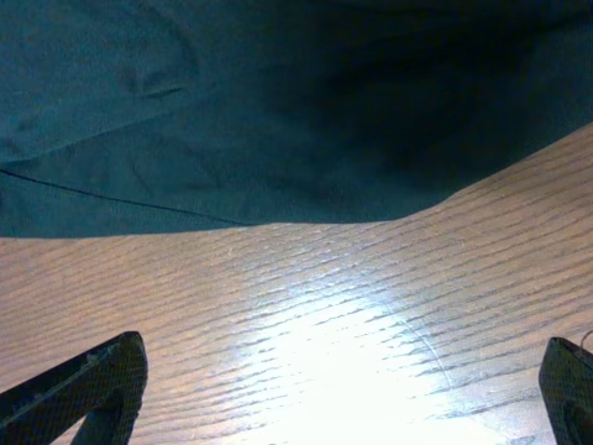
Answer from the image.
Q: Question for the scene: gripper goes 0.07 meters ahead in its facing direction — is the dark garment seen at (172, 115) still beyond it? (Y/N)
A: Y
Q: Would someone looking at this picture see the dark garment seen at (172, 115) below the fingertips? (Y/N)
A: N
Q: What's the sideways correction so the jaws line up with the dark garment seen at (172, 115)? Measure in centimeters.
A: left: 8 centimeters
